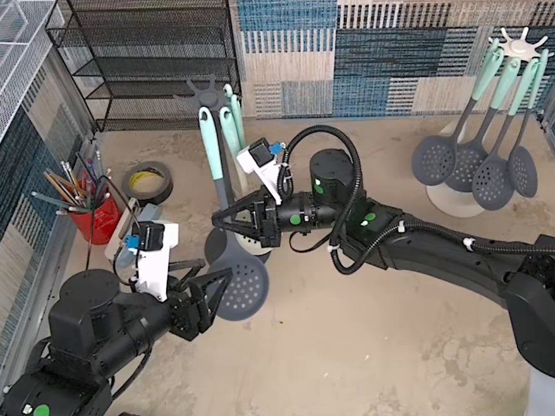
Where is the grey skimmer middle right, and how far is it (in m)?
(468, 155), 0.957 m
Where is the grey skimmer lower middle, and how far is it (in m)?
(494, 181), 0.935 m
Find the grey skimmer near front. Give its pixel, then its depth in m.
(522, 169), 0.955 m
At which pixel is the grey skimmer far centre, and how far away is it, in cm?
(433, 157), 97.3 cm
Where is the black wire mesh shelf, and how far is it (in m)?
(135, 53), 1.102 m
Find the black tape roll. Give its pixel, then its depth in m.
(147, 181), 1.114 m
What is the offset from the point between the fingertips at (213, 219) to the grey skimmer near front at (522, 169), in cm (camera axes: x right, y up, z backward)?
57.3, 7.3, -23.3
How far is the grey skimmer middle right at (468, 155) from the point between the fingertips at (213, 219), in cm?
53.2
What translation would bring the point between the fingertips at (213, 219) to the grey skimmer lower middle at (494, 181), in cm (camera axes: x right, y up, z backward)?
50.8, 5.1, -21.4
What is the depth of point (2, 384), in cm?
88.5
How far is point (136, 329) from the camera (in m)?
0.542
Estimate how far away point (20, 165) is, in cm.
97.5
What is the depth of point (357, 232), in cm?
65.2
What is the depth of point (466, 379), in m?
0.833
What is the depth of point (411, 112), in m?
1.269
